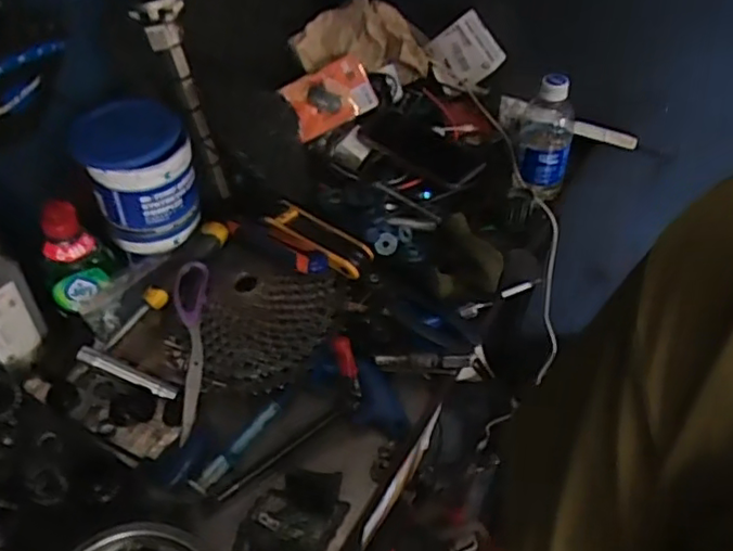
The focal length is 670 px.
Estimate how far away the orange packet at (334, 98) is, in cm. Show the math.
Edges: (295, 114), (368, 78)
Real size across the view ~ 10.4 cm
Size in pixels = sqrt((368 - 295)**2 + (114 - 78)**2) = 81 px
Depth = focal length * real size / size in pixels = 670 * 10.4 / 81 = 86.0 cm
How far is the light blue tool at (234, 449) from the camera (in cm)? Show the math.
Edges: (195, 489), (291, 395)
Real size across the view ~ 12.5 cm
Size in pixels = sqrt((291 - 195)**2 + (489 - 395)**2) = 134 px
Depth = focal length * real size / size in pixels = 670 * 12.5 / 134 = 62.5 cm
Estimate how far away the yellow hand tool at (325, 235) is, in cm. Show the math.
Edges: (264, 216), (361, 270)
Real size across the view ~ 12.0 cm
Size in pixels = sqrt((361 - 264)**2 + (270 - 216)**2) = 111 px
Depth = focal length * real size / size in pixels = 670 * 12.0 / 111 = 72.4 cm
